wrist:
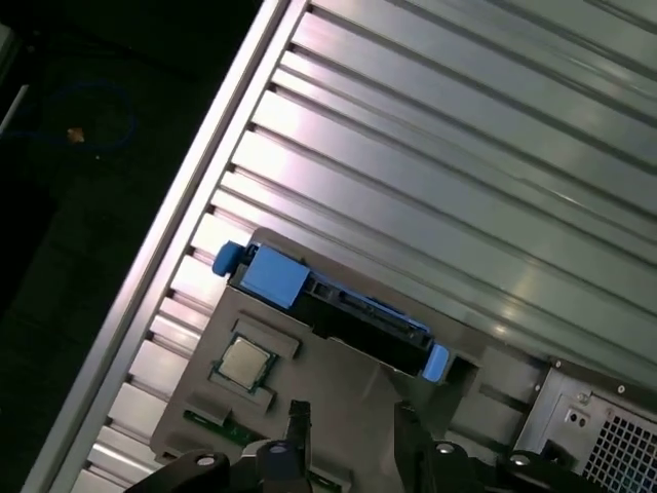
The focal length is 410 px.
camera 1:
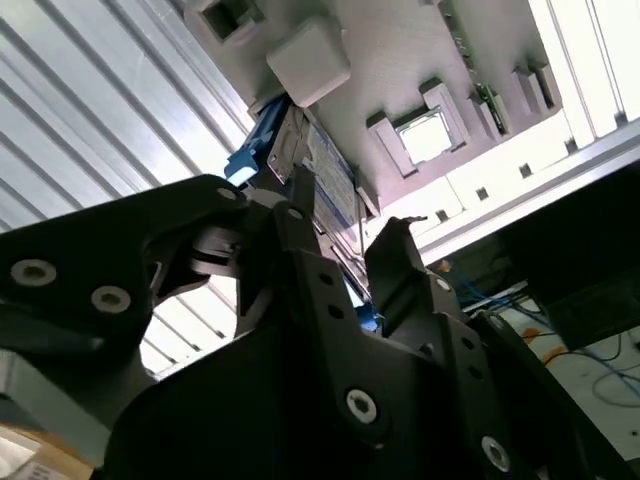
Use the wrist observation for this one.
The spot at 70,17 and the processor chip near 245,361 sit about 1.345m from each other.
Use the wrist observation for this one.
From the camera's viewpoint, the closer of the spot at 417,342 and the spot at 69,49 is the spot at 417,342.
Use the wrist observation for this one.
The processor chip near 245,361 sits 0.325m from the camera.
